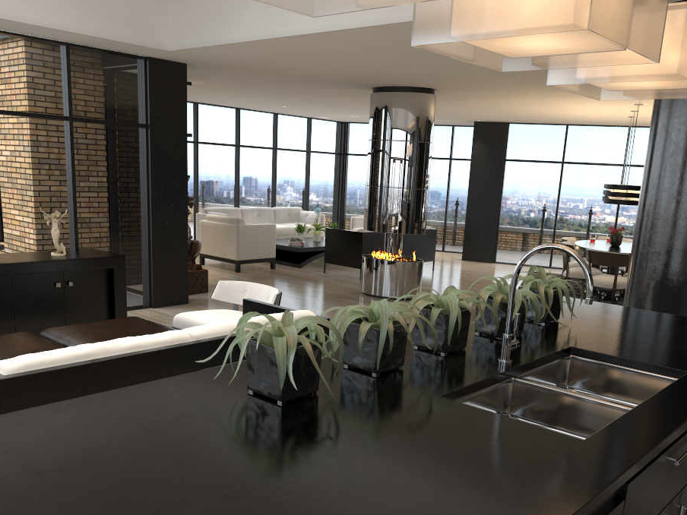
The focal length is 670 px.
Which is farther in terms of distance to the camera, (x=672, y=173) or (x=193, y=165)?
(x=193, y=165)

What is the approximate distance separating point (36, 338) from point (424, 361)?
328 cm

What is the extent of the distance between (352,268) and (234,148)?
367 centimetres

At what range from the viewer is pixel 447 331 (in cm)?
229

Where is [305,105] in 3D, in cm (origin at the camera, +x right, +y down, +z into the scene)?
(-67, -265, 1225)

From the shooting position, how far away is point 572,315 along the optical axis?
123 inches

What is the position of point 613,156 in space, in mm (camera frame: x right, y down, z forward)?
(5050, -1865, 12746)

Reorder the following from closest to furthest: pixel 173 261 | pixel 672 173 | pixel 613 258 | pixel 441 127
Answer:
1. pixel 672 173
2. pixel 173 261
3. pixel 613 258
4. pixel 441 127

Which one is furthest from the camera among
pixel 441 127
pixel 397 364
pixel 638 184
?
pixel 441 127

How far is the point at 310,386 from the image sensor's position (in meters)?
1.80

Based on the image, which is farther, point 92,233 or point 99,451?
point 92,233

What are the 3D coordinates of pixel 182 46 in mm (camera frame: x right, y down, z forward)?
(-1565, -2038, 6859)

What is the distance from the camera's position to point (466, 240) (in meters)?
13.7

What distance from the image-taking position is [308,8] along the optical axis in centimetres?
175

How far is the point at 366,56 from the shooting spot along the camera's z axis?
666cm

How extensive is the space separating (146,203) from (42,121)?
4.41ft

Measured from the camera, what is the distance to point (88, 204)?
722 centimetres

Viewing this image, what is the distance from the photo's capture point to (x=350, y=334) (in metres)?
2.07

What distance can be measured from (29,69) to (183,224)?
222cm

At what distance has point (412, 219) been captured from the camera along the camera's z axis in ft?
29.3

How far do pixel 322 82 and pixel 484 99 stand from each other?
7.96 ft

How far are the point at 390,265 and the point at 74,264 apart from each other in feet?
13.6

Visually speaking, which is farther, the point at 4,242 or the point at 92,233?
the point at 92,233
